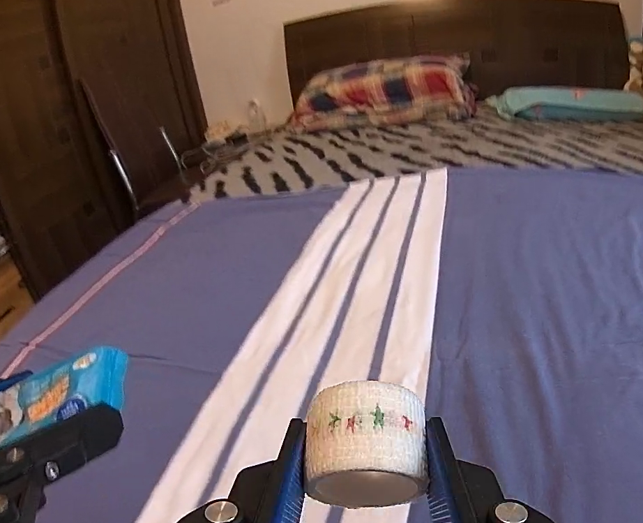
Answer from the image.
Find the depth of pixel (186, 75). 6.7 feet
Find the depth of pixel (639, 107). 3.7 feet
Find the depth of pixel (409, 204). 2.3 feet
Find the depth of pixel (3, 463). 0.3 feet
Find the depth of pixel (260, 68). 6.4 feet
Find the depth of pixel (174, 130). 6.5 feet
